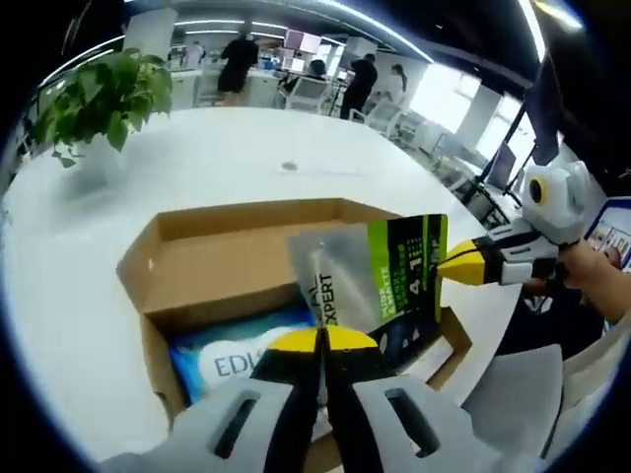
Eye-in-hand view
estimated depth of the spot at (x=465, y=119):
133.7 in
the spot at (x=306, y=166) distance to camera:
20.1 in
range to the spot at (x=465, y=355):
6.3 in
the spot at (x=185, y=133) z-depth:
18.9 in
far object the spot at (x=206, y=347) vs the spot at (x=458, y=182):
the spot at (x=458, y=182)
d(the spot at (x=458, y=182), the spot at (x=465, y=119)):
119.4 in
the spot at (x=181, y=221) camera depth:
9.1 in
